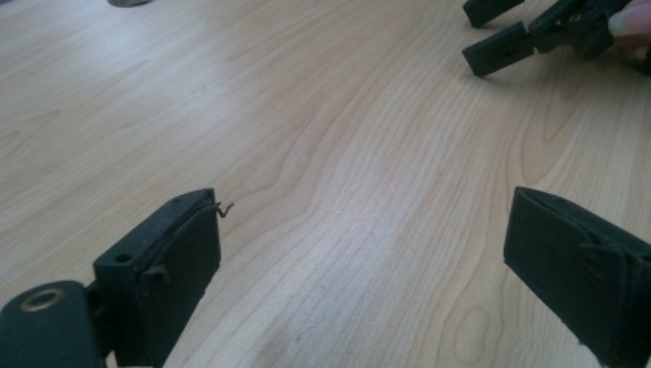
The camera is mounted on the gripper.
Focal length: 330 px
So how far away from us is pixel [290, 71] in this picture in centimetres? 24.8 cm
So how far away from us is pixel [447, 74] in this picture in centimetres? 24.7 cm
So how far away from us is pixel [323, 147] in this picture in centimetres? 20.2 cm
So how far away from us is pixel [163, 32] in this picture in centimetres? 28.2 cm
